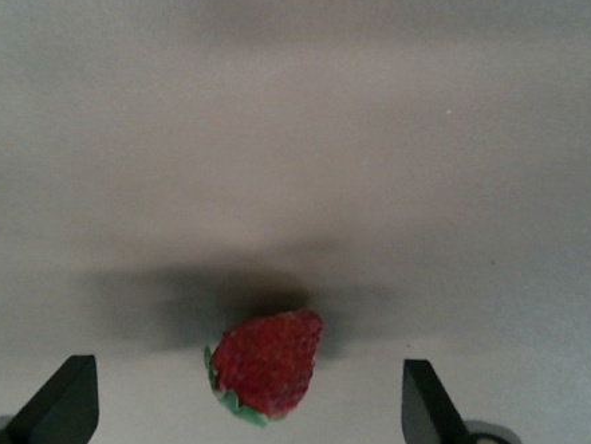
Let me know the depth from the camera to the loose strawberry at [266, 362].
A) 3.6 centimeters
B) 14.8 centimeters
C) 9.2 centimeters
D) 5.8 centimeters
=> B)
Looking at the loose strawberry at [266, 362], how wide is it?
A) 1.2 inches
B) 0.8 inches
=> A)
